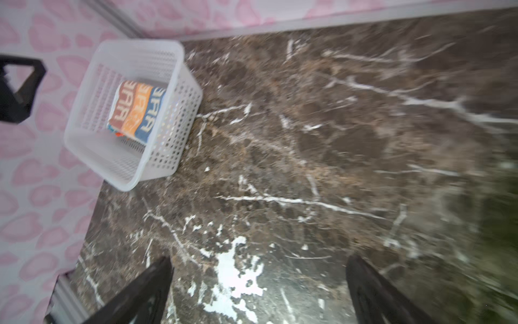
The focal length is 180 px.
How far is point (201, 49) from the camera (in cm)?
45.3
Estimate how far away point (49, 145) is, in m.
0.48
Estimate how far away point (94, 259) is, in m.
0.49
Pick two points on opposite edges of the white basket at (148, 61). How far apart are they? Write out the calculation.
Physical size: about 26.8 cm
Edge pixels: (108, 182), (159, 40)
Apparent size = sqrt((159 - 108)^2 + (182 - 40)^2) = 151 px
